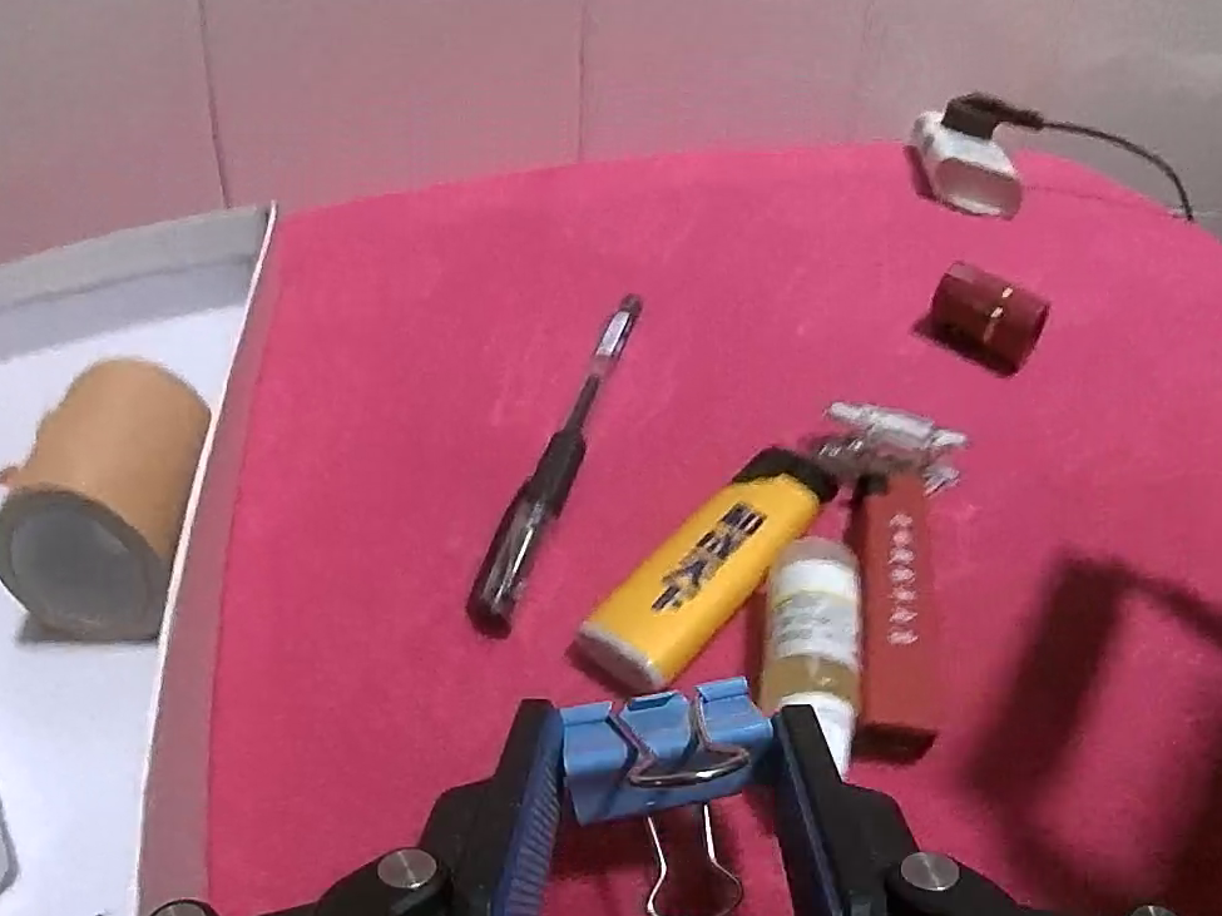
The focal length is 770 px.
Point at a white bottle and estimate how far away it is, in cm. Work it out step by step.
Pixel: (814, 580)
Opposite edges: (765, 651), (860, 659)
Size in pixels = sqrt((860 - 765)^2 + (659 - 651)^2) = 95 px
Actual size ≈ 1.9 cm
Depth = focal length * actual size / size in pixels = 770 * 1.9 / 95 = 15.4 cm
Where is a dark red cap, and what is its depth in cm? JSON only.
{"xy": [988, 315], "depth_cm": 25.8}
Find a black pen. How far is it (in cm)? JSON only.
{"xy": [535, 501], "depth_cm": 18.9}
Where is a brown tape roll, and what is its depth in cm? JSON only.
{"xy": [90, 519], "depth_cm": 12.8}
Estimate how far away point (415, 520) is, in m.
0.194
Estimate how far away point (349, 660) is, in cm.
16.2
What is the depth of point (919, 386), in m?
0.254
